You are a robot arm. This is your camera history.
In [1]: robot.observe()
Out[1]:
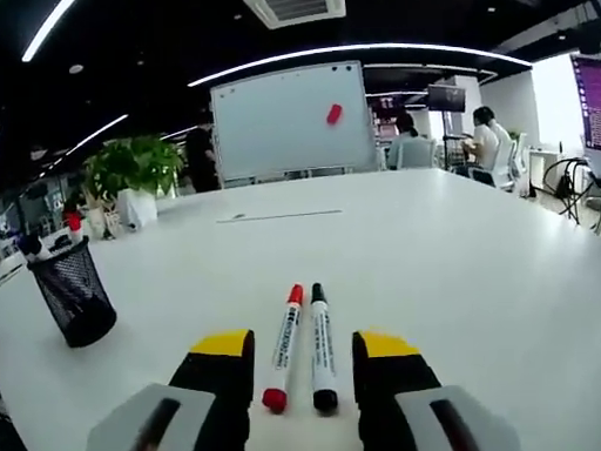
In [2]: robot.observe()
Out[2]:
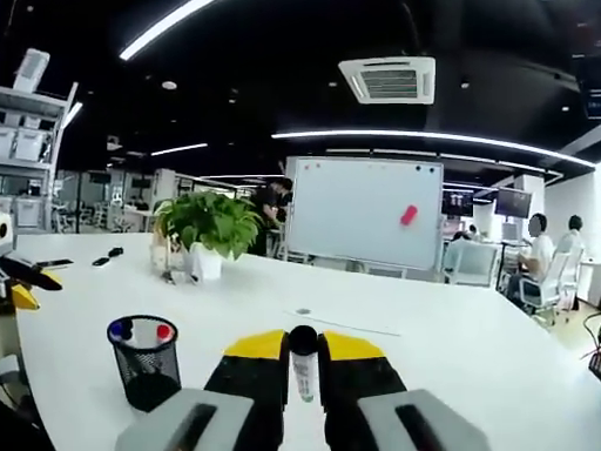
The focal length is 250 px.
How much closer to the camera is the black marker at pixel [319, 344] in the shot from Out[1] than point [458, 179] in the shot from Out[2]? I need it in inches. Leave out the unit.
184.4

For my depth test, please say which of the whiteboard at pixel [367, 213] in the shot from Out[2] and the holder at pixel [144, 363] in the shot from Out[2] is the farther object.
whiteboard

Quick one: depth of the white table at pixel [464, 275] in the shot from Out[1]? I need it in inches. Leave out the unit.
8.5

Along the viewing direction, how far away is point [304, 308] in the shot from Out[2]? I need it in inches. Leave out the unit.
25.5

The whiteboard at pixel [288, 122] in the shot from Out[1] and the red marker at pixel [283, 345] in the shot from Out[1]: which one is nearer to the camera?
red marker

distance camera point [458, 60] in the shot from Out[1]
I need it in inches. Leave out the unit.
149.1

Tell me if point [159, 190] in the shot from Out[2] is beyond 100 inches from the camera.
yes

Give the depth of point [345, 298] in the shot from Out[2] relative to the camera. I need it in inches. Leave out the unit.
29.4

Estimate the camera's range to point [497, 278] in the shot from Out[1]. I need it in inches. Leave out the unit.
7.6

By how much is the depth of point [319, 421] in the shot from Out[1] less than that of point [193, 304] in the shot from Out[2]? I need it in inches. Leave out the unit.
18.0

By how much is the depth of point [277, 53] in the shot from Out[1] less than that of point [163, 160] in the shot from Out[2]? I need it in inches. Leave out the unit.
73.0

